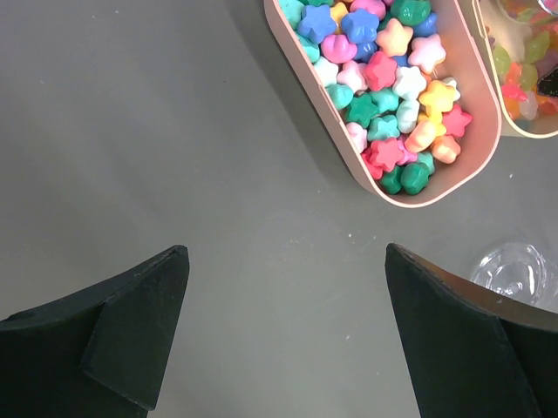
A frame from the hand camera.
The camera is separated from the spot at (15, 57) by 20.9 cm.
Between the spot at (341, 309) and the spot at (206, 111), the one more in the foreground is the spot at (206, 111).
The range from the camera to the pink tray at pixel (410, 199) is 24.0 cm.
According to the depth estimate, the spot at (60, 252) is 24.0 cm from the camera.
